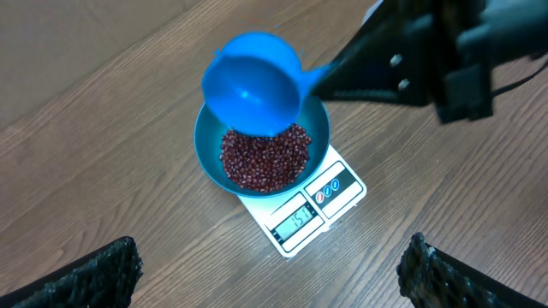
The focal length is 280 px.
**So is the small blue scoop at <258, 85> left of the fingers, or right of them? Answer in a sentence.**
Compared with the jaws, the small blue scoop at <258, 85> is off to the left.

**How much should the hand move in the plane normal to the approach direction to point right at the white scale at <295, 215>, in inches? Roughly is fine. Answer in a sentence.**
The sideways and vertical offset from the gripper's axis to the white scale at <295, 215> is 1 in right and 7 in down.

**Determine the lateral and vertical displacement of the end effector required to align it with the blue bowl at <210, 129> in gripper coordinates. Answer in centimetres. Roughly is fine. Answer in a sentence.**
Aligning the claw with the blue bowl at <210, 129> in the tool frame takes 9 cm left and 6 cm down.

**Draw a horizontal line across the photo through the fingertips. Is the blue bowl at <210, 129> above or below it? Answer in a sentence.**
The blue bowl at <210, 129> appears above the fingertips in the photo.

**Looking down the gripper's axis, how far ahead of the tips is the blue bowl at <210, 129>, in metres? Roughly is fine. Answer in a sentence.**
The approach-axis offset between the TCP and the blue bowl at <210, 129> is 0.28 m.

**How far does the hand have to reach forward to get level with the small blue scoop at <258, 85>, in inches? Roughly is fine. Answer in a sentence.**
Along the tool axis, the small blue scoop at <258, 85> sits beyond the tool tip by 7 in.

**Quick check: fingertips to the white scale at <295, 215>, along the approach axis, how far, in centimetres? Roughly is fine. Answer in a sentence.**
For the fingertips to be even with the white scale at <295, 215>, the arm must advance 24 cm.

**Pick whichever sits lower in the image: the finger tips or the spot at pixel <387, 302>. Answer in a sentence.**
In the image, the spot at pixel <387, 302> appears lower than the finger tips.

